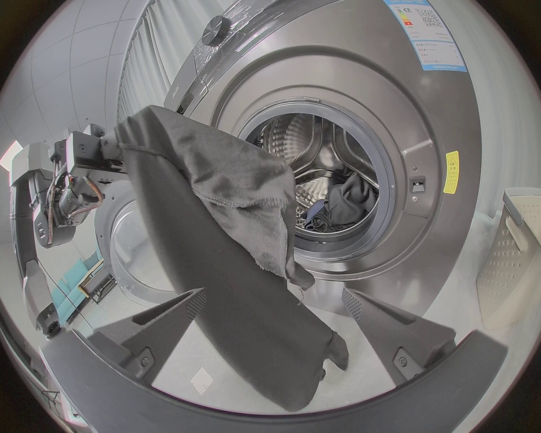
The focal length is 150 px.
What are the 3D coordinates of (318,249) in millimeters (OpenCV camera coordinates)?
(113, 81, 335)

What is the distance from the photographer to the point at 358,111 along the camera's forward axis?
5.53 inches

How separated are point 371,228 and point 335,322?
15.97 inches

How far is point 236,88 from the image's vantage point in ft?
0.65

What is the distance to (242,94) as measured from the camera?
0.664ft

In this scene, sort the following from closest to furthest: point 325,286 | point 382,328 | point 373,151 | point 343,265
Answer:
point 382,328 < point 373,151 < point 343,265 < point 325,286

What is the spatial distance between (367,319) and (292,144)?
545 mm

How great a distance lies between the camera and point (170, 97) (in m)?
0.27

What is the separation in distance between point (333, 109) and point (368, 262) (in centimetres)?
27.5

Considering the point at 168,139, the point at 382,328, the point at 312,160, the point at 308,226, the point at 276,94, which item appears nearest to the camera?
the point at 382,328

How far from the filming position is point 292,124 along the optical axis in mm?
464

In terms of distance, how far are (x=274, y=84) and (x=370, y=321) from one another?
0.28m

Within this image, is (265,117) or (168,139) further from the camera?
(265,117)

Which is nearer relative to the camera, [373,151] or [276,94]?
[373,151]

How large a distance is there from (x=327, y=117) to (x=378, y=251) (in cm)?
23.6

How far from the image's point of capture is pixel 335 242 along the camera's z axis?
33.2 centimetres

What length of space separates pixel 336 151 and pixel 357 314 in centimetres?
45.9

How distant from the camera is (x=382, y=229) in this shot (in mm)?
200

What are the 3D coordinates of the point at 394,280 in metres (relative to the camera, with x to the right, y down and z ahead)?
(0.254, 0.133, 0.231)

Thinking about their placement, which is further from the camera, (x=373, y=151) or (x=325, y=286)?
(x=325, y=286)

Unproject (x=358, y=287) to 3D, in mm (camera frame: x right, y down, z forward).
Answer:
(210, 172, 297)

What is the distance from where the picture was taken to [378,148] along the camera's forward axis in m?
0.15

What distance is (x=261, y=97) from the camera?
19.4cm
